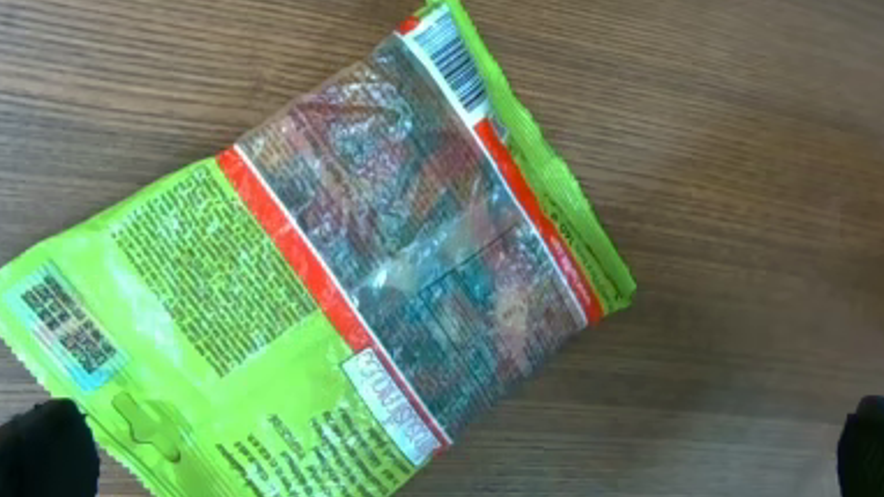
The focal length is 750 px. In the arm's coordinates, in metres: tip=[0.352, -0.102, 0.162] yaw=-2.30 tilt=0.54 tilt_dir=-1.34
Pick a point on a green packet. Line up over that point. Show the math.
Green packet: pixel (292, 313)
Going straight down, the gripper lands at: (308, 268)
Error right in the image ≈ -0.006 m
Error up in the image ≈ -0.015 m
Image right, in the arm's axes = (cos(yaw), sin(yaw)) = (cos(-2.30), sin(-2.30)) = (-0.666, -0.746)
Image up, in the arm's axes = (-sin(yaw), cos(yaw)) = (0.746, -0.666)
Move = error right × image right + error up × image up = -0.006 × (-0.666, -0.746) + (-0.015) × (0.746, -0.666) = (-0.007, 0.014) m
Goal = tip + move = (0.352, -0.102) + (-0.007, 0.014) = (0.345, -0.088) m
Distance to move = √((-0.007)² + 0.014²) = 0.016 m
Lined up to begin with (within 0.02 m)? 0.016 < 0.02, so yes
